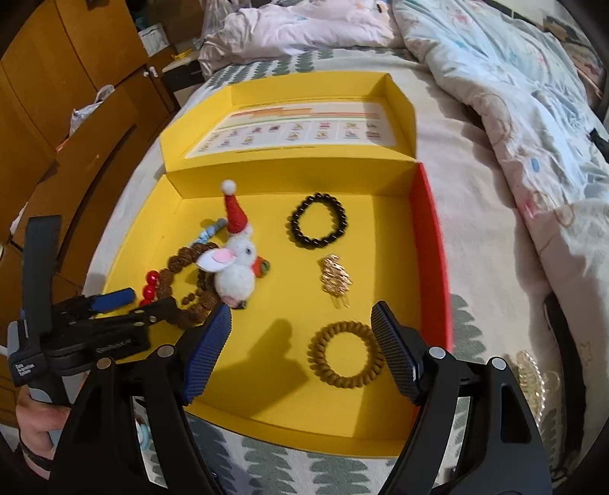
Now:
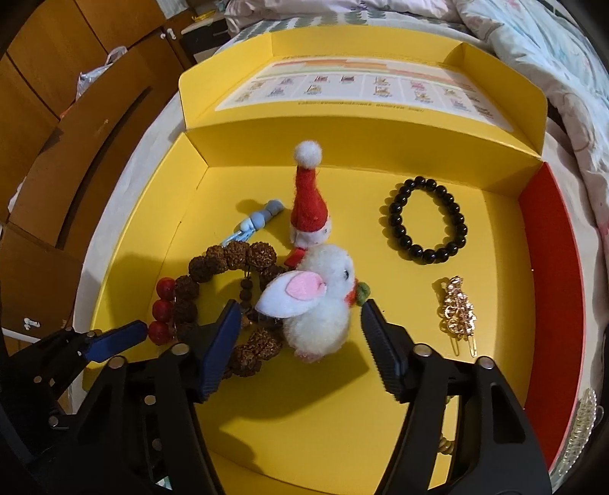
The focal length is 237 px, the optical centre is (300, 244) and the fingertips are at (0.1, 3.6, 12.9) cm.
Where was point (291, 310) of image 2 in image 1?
[215, 267]
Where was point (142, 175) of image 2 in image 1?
[135, 205]
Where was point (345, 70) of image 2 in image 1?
[277, 119]
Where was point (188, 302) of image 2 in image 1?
[166, 286]
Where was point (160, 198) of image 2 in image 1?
[149, 220]
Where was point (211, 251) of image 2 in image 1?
[181, 251]
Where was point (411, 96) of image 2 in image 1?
[312, 136]
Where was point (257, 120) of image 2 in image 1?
[210, 166]
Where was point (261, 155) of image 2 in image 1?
[215, 189]
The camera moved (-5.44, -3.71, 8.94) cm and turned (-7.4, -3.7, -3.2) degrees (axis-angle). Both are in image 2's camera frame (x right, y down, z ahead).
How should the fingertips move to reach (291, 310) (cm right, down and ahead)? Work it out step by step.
Same point in image 1: (215, 267)
Lens distortion: small
Without the rotation = (215, 267) rotated by (7.4, 3.7, 3.2) degrees = (232, 232)
Disparity in y = 232 - 310 = -78 px
Pixels from centre = 232 - 244 = -12 px
Depth = (focal length * move down - pixels from centre * move ahead) / disparity = (237 * (-3.71) - (-12) * 8.94) / (-78) = (-879.27 - (-107.28)) / (-78) = -771.99 / (-78) = 9.9 cm
Right of the camera = (x - centre x) * depth / focal length = (291 - 300) * 9.9 / 237 = -0.4 cm
Down from the camera = (y - centre y) * depth / focal length = (310 - 244) * 9.9 / 237 = 2.8 cm
From the fingertips = (right, down, depth) - fingertips = (-0.4, 2.8, 9.9) - (0.1, 3.6, 12.9) = (-0.5, -0.8, -3.0) cm
Between the fingers? maybe
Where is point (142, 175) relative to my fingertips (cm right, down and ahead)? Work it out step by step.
Same point in image 1: (135, 205)
Lens distortion: too large to triangulate
Estimated depth ≈ 24.5 cm
Right of the camera ≈ -20.2 cm
Down from the camera ≈ -8.9 cm
From the fingertips = (right, down, depth) - fingertips = (-20.2, -8.9, 24.5) - (0.1, 3.6, 12.9) = (-20.3, -12.5, 11.6) cm
Between the fingers? no
